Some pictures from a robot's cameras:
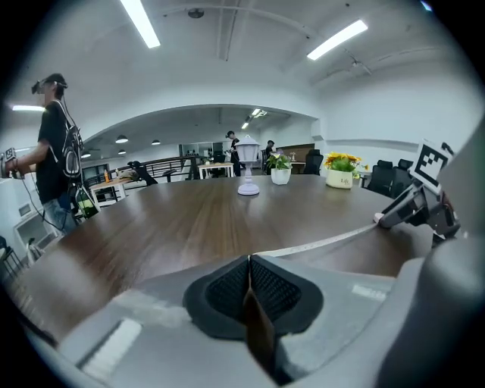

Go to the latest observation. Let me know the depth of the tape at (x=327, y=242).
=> approx. 14.2 cm
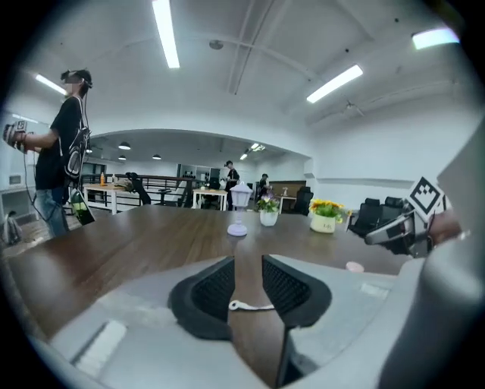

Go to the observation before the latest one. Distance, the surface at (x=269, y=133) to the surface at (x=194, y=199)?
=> approx. 565.7 cm
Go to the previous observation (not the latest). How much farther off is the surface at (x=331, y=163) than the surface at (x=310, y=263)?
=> approx. 33.0 cm
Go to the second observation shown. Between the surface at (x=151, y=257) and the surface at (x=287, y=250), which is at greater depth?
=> the surface at (x=287, y=250)
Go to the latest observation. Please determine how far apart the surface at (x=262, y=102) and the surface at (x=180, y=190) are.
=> approx. 330.2 cm
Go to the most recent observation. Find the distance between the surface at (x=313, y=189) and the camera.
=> approx. 316.3 cm
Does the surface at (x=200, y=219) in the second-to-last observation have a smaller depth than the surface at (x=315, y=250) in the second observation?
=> yes
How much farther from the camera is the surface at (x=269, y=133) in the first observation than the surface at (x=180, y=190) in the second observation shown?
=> 207.8 cm
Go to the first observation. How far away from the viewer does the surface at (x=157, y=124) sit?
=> approx. 354.6 cm
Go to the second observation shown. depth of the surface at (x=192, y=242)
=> approx. 30.7 cm
